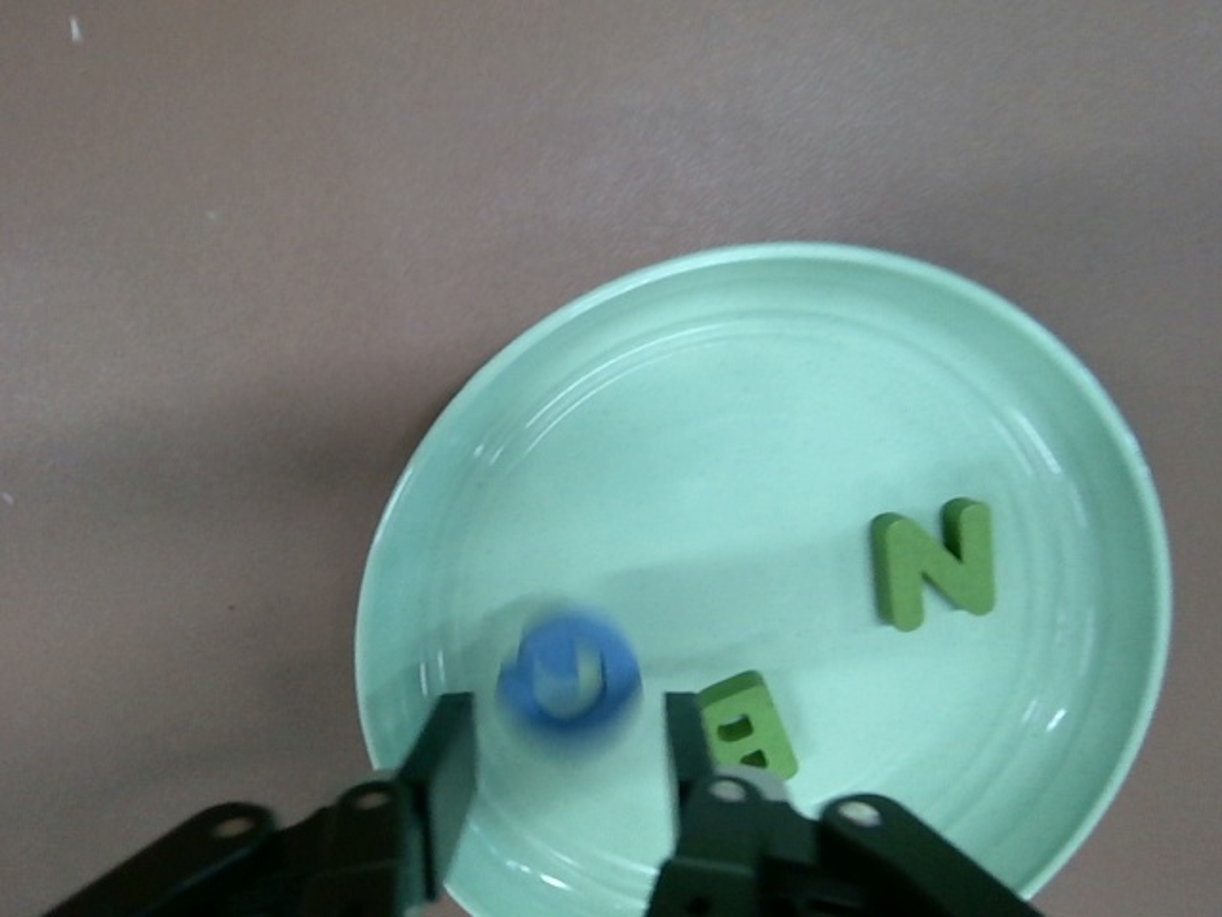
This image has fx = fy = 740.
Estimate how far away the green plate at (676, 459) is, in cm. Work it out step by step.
True size ≈ 19.0 cm
Edges: (361, 597), (1167, 555)
Size in pixels = √((1167 - 361)² + (597 - 555)²) = 807 px
Depth = focal length · true size / size in pixels = 740 · 19.0 / 807 = 17.4 cm
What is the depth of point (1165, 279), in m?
0.190
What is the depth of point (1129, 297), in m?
0.190
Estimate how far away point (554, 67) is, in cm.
17.1
